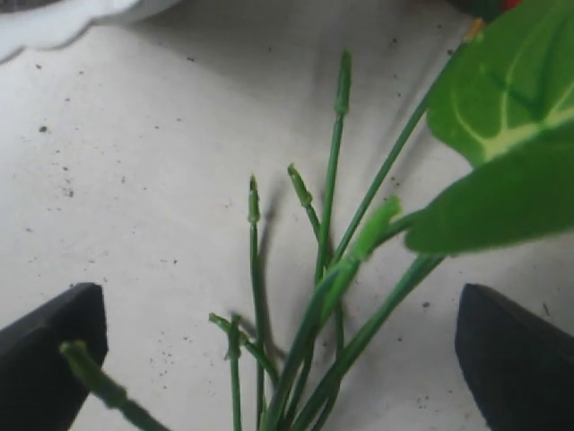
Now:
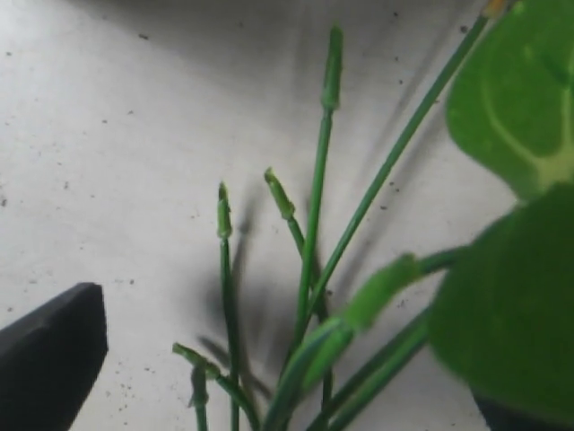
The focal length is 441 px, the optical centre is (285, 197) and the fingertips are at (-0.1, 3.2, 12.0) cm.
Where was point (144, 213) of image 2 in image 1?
[187, 202]
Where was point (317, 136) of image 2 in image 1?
[330, 136]
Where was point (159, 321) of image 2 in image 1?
[197, 296]
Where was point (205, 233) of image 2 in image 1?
[237, 220]
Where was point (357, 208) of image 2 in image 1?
[364, 198]
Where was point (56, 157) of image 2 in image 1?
[116, 156]
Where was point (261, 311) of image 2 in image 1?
[283, 287]
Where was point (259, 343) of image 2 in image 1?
[281, 315]
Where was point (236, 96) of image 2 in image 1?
[264, 106]
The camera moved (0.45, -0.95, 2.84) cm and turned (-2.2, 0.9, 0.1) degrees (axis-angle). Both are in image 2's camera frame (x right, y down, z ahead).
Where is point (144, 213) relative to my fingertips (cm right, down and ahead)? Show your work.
Match in image 1: (187, 202)
Lens distortion: small
Without the rotation = (187, 202) rotated by (2.2, -0.9, -0.1) degrees = (180, 185)
Disparity in x = 180 − 144 = 36 px
Pixels from centre = 180 − 285 = -105 px
Depth = (focal length × move right − pixels from centre × move ahead) ÷ disparity = (441 × 0.45 − (-105) × 2.84) ÷ 36 = (198.45 − (-298.2)) ÷ 36 = 496.65 ÷ 36 = 13.8 cm
Right of the camera = (x − centre x) × depth ÷ focal length = (144 − 285) × 13.8 ÷ 441 = -4.4 cm
Down from the camera = (y − centre y) × depth ÷ focal length = (213 − 197) × 13.8 ÷ 441 = 0.5 cm
Offset = (right, down, depth) − fingertips = (-4.4, 0.5, 13.8) − (-0.1, 3.2, 12.0) = (-4.3, -2.7, 1.8) cm
Would the fingertips close on that exact spot? no
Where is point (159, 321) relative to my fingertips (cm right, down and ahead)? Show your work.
Match in image 1: (197, 296)
Lens distortion: small
Without the rotation = (197, 296) rotated by (2.2, -0.9, -0.1) degrees = (191, 279)
Disparity in y = 279 − 321 = -42 px
Pixels from centre = 279 − 197 = 82 px
Depth = (focal length × move down − pixels from centre × move ahead) ÷ disparity = (441 × (-0.95) − 82 × 2.84) ÷ (-42) = (-418.95 − 232.88) ÷ (-42) = -651.83 ÷ (-42) = 15.5 cm
Right of the camera = (x − centre x) × depth ÷ focal length = (159 − 285) × 15.5 ÷ 441 = -4.4 cm
Down from the camera = (y − centre y) × depth ÷ focal length = (321 − 197) × 15.5 ÷ 441 = 4.4 cm
Offset = (right, down, depth) − fingertips = (-4.4, 4.4, 15.5) − (-0.1, 3.2, 12.0) = (-4.3, 1.2, 3.5) cm
Would the fingertips close on that exact spot? no
